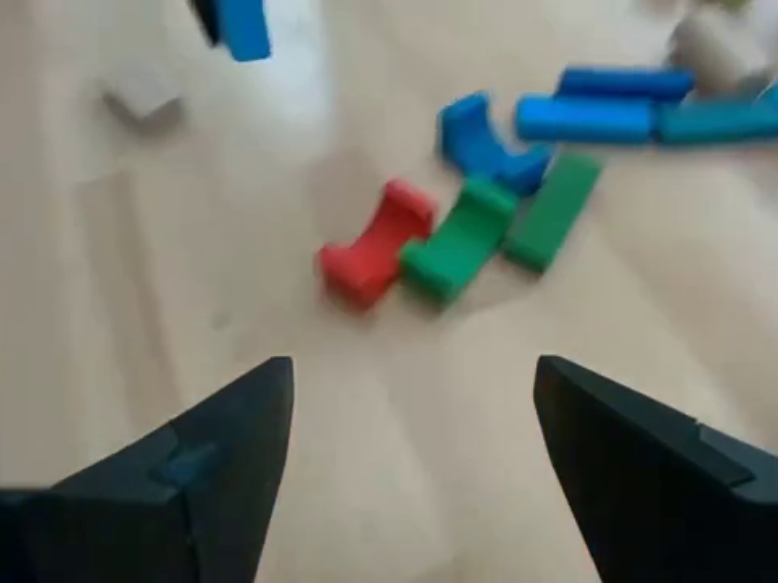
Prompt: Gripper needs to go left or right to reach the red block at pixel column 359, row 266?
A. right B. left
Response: B

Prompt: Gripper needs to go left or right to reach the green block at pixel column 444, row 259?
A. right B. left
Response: A

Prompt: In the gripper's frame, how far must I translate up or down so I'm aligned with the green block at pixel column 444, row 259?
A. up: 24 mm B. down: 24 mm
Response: B

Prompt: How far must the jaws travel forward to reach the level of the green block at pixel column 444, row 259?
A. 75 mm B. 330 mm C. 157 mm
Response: C

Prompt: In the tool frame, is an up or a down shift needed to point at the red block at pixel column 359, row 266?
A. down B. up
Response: A

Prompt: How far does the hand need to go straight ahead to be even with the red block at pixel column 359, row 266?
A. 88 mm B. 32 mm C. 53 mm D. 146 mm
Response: D

